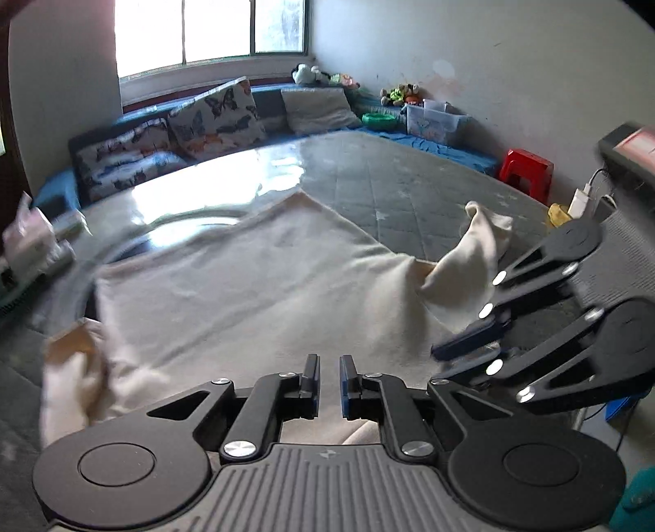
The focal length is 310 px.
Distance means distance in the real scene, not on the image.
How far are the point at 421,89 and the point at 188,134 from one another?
1811mm

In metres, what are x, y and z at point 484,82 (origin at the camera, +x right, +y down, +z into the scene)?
(1.111, -1.473, 1.598)

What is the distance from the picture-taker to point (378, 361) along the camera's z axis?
0.681 ft

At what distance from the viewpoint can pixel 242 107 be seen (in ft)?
5.700

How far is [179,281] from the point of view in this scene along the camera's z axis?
0.272 meters

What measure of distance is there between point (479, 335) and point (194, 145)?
197.2 cm

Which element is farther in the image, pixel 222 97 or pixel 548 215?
pixel 222 97

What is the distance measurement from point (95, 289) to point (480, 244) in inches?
17.21

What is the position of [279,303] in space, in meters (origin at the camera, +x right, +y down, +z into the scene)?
(-0.042, 0.014, 0.253)

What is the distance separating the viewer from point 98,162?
126.6 cm

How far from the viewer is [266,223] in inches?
13.82

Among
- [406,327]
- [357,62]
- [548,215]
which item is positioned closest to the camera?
[406,327]

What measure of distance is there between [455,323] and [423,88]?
249.7 cm

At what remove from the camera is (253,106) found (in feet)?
5.873

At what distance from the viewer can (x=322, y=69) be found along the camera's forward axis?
2642 millimetres

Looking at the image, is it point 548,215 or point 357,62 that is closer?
point 548,215

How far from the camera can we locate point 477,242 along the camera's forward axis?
1.046 feet

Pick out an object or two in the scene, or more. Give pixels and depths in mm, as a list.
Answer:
- bench (409, 192): 441 mm
- raised sleeve (471, 262): 291 mm
